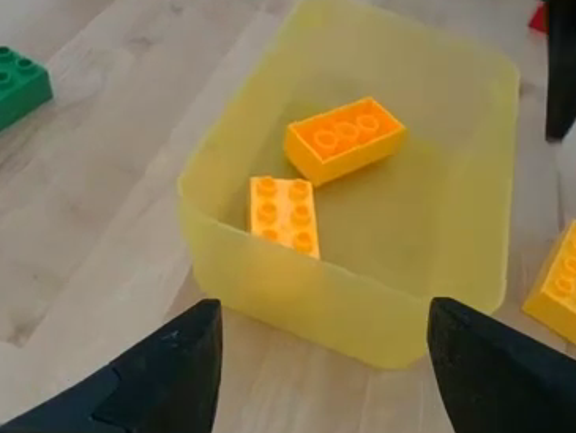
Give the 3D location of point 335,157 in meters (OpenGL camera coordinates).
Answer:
(0.025, 0.031, -0.272)

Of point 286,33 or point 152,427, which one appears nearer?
point 152,427

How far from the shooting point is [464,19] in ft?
1.458

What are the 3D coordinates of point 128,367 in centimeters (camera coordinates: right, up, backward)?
(-2.3, -2.2, -7.2)

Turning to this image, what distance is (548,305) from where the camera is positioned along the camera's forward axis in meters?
0.247

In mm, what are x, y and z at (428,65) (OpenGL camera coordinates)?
(80, 86, -298)

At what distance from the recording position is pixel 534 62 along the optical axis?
1.378 ft

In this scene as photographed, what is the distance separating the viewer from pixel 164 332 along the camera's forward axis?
0.086m

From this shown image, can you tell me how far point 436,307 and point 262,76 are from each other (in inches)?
6.97

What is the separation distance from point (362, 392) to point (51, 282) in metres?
0.143

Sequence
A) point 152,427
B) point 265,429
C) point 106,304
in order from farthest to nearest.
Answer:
point 106,304
point 265,429
point 152,427

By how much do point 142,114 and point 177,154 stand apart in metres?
0.037

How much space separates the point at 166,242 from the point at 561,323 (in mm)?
195

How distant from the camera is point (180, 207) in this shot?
0.180 metres

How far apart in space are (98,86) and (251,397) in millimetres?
207

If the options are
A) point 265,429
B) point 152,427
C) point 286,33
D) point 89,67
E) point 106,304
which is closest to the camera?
point 152,427

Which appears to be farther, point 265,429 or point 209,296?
point 209,296

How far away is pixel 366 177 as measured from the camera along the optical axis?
0.299 metres

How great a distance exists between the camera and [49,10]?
34.4 centimetres

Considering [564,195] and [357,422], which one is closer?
[357,422]

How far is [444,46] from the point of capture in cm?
28.8

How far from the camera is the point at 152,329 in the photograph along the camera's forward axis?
8.46 inches

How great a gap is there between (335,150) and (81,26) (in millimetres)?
195
